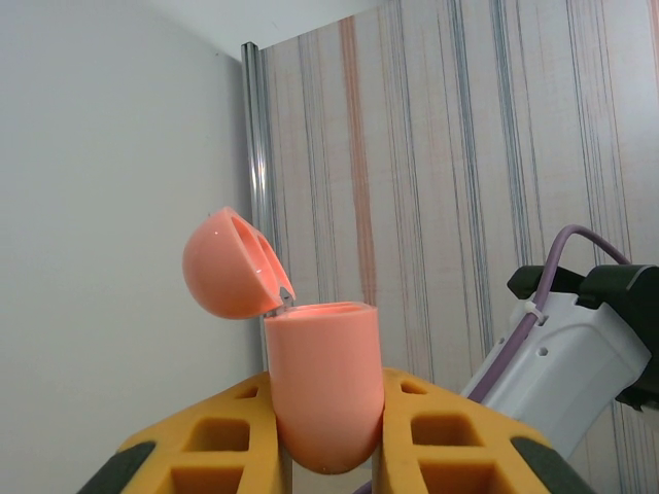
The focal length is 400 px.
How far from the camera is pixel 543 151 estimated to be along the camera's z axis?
2.258 ft

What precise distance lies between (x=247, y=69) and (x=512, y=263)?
741mm

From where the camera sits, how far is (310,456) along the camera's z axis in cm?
7.0

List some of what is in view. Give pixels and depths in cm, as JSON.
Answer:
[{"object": "coral-pink charging case", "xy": [324, 381], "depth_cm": 6.6}]

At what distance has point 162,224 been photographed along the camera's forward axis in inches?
30.66

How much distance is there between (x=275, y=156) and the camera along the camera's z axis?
95.5 cm

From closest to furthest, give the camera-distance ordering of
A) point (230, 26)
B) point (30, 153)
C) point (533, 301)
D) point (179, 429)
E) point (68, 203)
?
point (179, 429)
point (533, 301)
point (30, 153)
point (68, 203)
point (230, 26)

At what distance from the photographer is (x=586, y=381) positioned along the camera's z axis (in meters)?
0.23

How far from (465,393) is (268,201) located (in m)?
0.77

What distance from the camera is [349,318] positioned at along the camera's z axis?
0.07 metres

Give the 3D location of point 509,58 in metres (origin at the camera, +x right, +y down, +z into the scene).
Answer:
(0.330, -0.335, 0.714)

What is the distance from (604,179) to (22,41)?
3.021 feet

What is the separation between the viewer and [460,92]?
754 millimetres

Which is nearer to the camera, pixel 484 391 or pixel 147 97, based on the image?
pixel 484 391

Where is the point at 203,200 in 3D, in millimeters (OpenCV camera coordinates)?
(-266, -97, 875)

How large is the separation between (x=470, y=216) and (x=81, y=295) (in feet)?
2.23

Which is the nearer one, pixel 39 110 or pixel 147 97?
pixel 39 110

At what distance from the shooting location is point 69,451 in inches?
23.91
